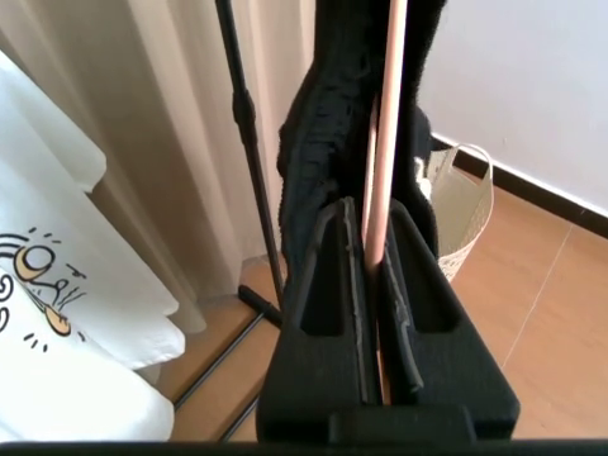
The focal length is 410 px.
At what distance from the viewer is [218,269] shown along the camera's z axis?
47.17 inches

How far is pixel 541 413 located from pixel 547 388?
7.7 centimetres

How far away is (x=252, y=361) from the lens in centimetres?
120.8

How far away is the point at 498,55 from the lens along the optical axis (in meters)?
1.268

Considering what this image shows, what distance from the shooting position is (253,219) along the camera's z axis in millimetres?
1258

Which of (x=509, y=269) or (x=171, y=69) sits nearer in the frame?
(x=171, y=69)

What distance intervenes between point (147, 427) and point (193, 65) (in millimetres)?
686

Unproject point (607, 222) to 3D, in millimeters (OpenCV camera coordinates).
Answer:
(1047, -20, 1342)

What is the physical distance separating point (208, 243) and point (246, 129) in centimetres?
51.7

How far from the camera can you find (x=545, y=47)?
1.160 m

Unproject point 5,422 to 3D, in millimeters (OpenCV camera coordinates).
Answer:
(-295, 193, 430)

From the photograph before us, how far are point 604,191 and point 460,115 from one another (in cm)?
55.1

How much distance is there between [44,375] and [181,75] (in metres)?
0.594

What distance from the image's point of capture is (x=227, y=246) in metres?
1.185

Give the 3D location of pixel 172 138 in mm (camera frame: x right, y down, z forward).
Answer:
(-246, -171, 806)

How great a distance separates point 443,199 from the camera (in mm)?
1296

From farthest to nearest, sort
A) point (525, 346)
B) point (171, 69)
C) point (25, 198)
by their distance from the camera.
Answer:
1. point (525, 346)
2. point (171, 69)
3. point (25, 198)

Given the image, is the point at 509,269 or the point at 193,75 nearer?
the point at 193,75

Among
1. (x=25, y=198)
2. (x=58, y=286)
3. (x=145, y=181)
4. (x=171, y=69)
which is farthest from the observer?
(x=145, y=181)

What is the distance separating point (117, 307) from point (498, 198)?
4.503ft

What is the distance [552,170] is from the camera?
137.5 cm

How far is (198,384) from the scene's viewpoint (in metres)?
1.174

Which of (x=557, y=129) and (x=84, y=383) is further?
(x=557, y=129)
